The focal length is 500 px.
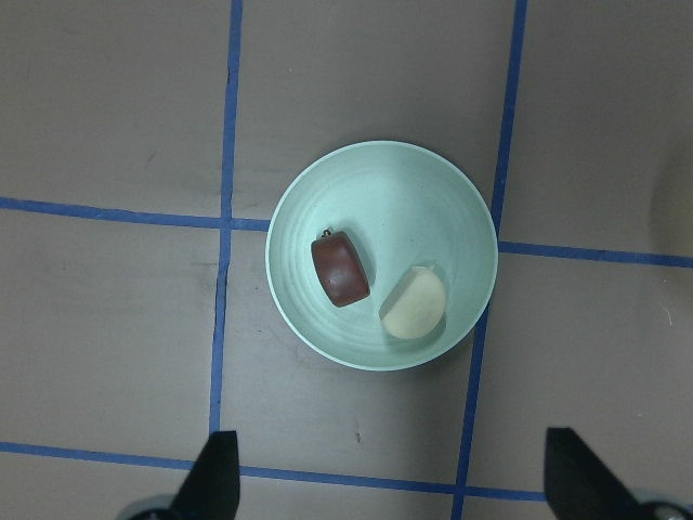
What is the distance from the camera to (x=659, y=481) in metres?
0.48

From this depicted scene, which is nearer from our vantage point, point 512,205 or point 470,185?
point 470,185

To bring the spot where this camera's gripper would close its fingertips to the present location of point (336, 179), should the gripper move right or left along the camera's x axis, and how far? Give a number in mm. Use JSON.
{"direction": "left", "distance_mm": 25}

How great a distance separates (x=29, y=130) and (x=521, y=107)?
43.8cm

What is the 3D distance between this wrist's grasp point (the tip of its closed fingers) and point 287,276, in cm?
30.2

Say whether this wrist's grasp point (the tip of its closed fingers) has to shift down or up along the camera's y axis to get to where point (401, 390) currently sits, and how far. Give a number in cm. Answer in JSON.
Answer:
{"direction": "down", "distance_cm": 6.6}

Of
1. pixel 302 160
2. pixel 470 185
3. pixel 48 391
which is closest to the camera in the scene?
pixel 470 185

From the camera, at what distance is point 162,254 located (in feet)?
1.51

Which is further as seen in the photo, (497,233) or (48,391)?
(48,391)

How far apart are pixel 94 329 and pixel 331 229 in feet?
0.80

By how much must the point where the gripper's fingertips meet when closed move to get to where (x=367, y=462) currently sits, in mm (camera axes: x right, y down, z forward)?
(4, 138, 324)

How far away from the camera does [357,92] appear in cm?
43.9

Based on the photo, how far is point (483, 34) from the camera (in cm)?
43.0

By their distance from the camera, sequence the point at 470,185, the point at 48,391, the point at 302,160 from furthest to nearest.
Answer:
the point at 48,391, the point at 302,160, the point at 470,185

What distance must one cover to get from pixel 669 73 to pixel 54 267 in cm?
57.8

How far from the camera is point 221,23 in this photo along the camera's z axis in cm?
43.3

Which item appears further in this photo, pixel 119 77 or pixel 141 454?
pixel 141 454

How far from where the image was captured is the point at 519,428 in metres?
0.48

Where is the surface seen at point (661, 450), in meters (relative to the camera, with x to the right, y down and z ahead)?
(0.296, 0.183, 0.477)

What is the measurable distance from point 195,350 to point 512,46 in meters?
0.40

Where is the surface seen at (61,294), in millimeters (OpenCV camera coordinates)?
(-272, 33, 468)

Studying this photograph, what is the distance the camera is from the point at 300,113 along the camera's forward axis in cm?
44.2

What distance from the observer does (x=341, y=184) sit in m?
0.45

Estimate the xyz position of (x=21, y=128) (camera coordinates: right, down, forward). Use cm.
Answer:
(-29.7, -11.8, 44.9)

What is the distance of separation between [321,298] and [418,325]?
0.309 ft

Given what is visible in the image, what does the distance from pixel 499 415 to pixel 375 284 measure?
0.571 ft

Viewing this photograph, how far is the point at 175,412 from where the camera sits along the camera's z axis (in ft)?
1.58
